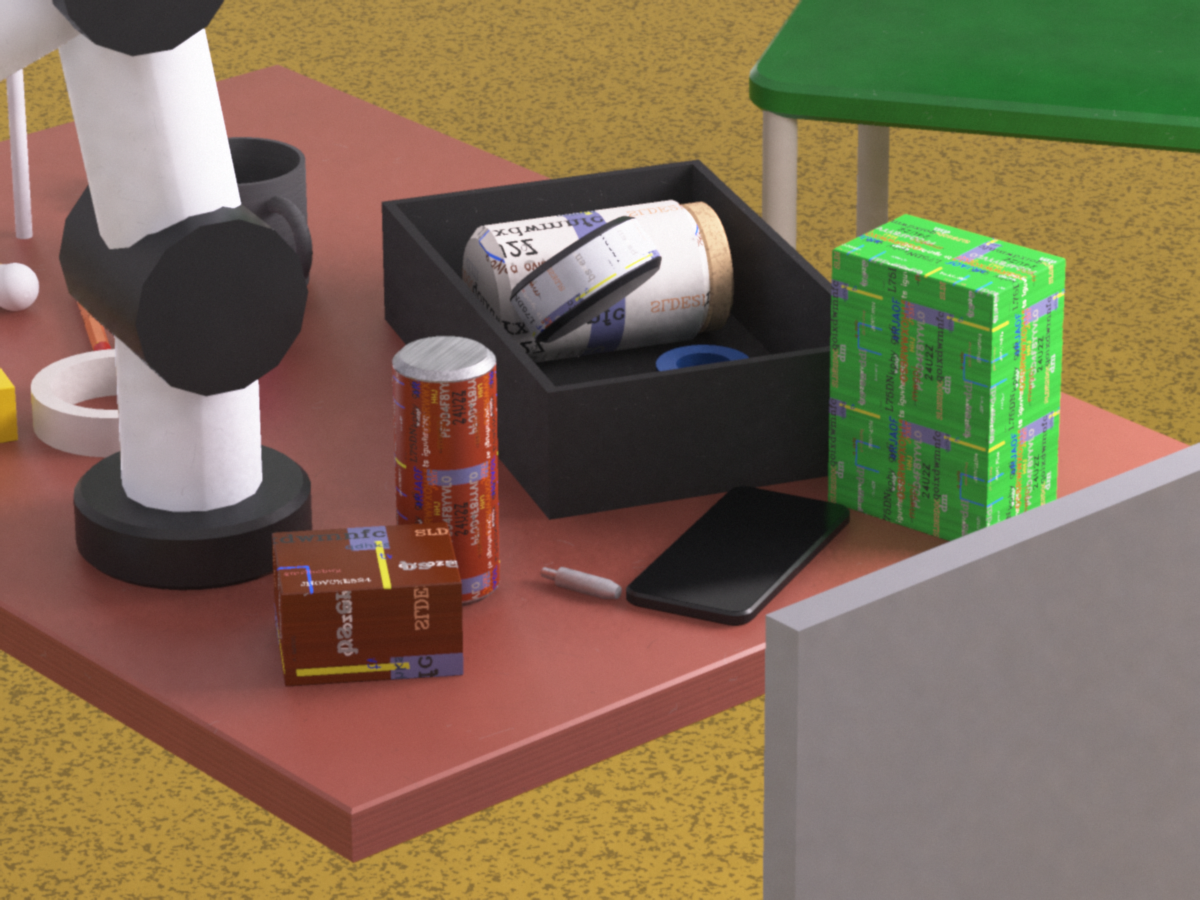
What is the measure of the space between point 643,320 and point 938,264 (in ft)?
0.912

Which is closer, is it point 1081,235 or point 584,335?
point 584,335

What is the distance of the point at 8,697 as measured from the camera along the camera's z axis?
3.730 metres

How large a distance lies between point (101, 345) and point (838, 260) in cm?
48.3

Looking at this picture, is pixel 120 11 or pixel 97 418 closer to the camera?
pixel 120 11

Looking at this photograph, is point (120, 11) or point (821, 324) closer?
point (120, 11)

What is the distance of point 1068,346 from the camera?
437.3 centimetres

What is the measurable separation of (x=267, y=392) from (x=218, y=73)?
96.70 inches

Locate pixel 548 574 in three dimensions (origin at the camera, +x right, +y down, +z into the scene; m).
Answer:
(-0.027, 0.065, 2.431)

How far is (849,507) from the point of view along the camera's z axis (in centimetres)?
251.6

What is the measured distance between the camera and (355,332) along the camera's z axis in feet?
9.009

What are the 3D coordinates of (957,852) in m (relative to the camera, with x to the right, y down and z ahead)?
(0.155, 0.174, 2.006)

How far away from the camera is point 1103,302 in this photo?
4.471 m

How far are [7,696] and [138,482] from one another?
1.324 meters

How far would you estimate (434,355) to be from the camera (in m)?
2.373

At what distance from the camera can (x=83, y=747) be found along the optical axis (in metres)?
3.652

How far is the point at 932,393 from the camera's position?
96.54 inches
